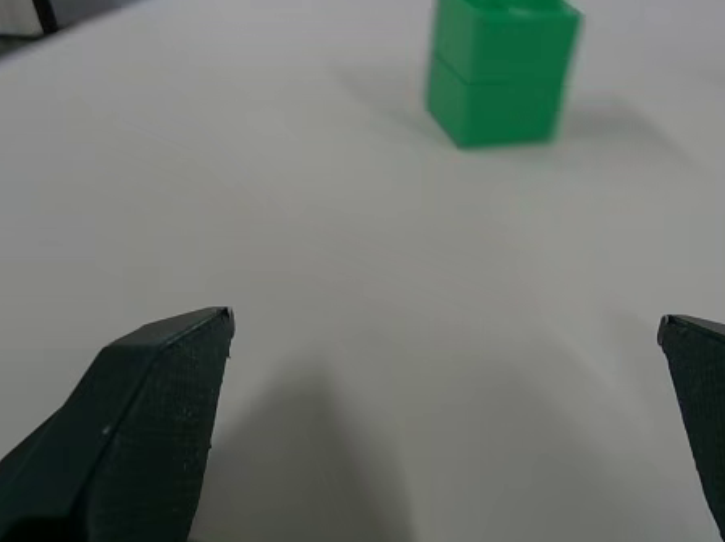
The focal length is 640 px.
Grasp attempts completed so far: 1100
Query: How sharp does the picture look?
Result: It's rather soft, with the block in the background a bit blurry.
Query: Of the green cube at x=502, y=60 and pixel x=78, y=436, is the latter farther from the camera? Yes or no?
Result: No
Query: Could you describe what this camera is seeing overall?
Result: A green block, made of what look like two stacked pieces, sits on a smooth whitish surface near the top of the view. Two dark gripper fingers reach in from the lower left and right edges, with soft shadows on the surface between them.
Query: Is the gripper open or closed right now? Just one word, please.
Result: Open
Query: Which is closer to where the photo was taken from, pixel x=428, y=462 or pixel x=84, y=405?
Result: Pixel x=84, y=405
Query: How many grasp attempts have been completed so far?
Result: 1100 grasp attempts
